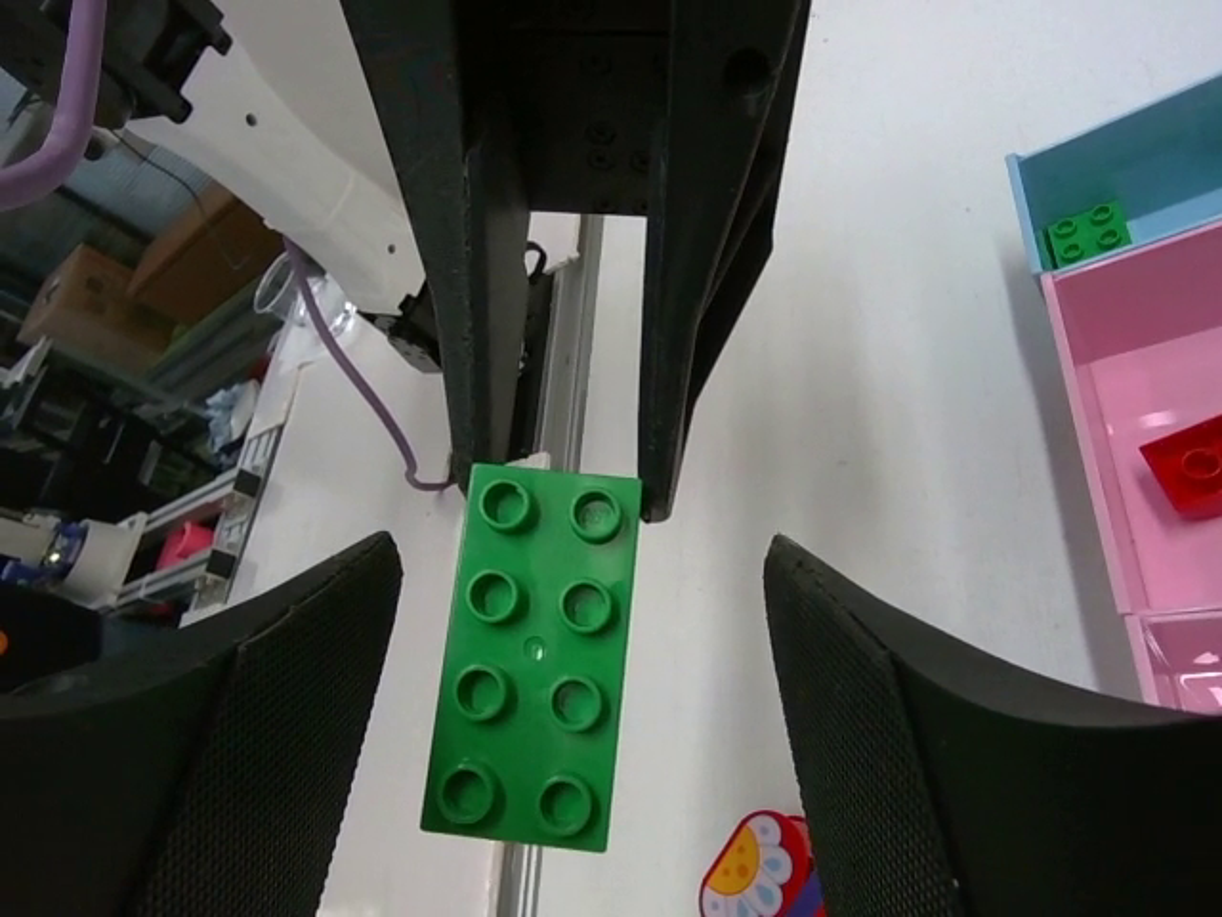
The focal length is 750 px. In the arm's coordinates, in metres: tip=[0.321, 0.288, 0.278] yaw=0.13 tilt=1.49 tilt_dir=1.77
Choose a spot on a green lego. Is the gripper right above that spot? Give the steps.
Green lego: pixel (1083, 234)
Going straight down, the gripper lands at: (579, 552)
Offset right in the image ≈ 0.125 m
Offset up in the image ≈ 0.234 m
Image right, in the arm's axes = (cos(yaw), sin(yaw)) = (cos(0.13), sin(0.13)) = (0.992, 0.130)
Image up, in the arm's axes = (-sin(yaw), cos(yaw)) = (-0.130, 0.992)
Move = offset right × image right + offset up × image up = 0.125 × (0.992, 0.130) + 0.234 × (-0.130, 0.992) = (0.094, 0.248) m
Goal = tip + move = (0.321, 0.288) + (0.094, 0.248) = (0.415, 0.536) m
Length of the move = √(0.094² + 0.248²) = 0.265 m
Lined up (within 0.02 m)? 0.265 ≥ 0.02, so no
